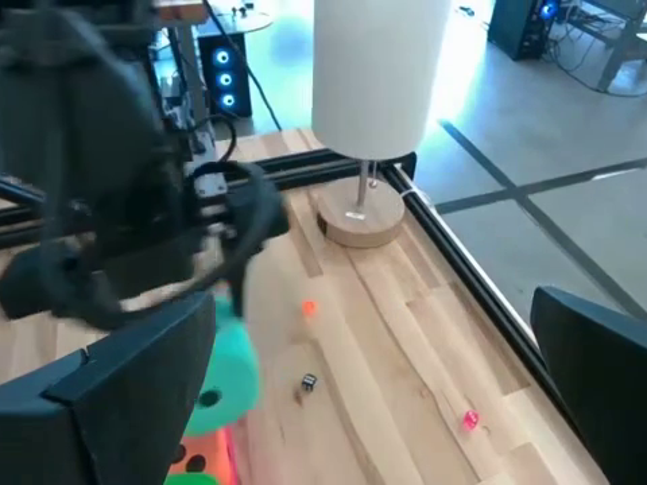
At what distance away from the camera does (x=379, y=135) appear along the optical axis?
1.771ft

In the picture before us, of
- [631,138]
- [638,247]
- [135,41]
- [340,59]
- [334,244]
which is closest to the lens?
[135,41]

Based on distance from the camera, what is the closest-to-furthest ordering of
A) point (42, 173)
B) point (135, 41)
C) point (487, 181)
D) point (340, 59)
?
point (42, 173), point (135, 41), point (340, 59), point (487, 181)

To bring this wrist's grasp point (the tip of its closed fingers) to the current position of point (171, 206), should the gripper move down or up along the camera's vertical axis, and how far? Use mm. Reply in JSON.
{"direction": "up", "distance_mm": 38}

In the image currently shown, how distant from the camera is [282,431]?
48.0 cm

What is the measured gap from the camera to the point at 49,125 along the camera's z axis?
18.9 cm

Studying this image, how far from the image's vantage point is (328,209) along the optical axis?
0.691 meters

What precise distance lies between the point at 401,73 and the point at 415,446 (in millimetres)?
410

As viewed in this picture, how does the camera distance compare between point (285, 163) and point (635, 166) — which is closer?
point (285, 163)

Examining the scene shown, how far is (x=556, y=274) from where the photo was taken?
1.772m

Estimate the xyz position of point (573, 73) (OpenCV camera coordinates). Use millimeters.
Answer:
(1838, -1242, 3129)

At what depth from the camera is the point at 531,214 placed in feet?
6.679

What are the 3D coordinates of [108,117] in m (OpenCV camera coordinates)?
(-0.092, -0.054, 0.193)

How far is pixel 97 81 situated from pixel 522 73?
3525 mm

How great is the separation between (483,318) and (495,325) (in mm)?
18

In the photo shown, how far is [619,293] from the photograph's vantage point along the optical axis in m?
1.699

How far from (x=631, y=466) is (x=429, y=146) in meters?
2.491

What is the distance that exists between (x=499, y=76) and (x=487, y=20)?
1045 millimetres

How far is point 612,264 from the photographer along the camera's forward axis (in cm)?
181.2

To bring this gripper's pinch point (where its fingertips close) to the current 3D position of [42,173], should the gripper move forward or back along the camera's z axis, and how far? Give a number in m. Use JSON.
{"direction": "forward", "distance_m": 0.085}

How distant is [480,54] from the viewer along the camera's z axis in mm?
3368

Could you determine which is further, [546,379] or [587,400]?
[546,379]

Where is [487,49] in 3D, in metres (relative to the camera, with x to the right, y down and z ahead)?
(1.315, -1.551, 3.455)

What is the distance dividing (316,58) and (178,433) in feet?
1.652

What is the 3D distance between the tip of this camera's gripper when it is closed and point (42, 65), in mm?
174

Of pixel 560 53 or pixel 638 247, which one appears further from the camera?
pixel 560 53

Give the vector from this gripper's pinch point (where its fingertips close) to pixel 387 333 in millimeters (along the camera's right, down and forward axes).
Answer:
(68, 100, 460)
